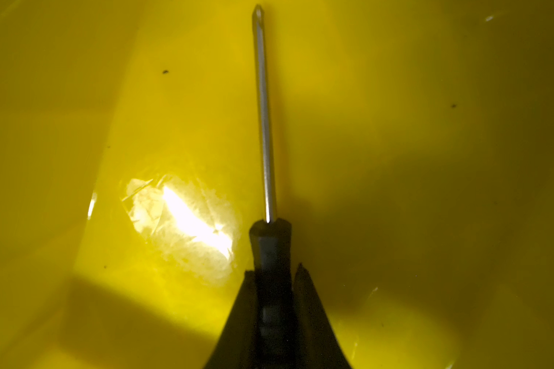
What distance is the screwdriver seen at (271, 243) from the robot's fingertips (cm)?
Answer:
2.4
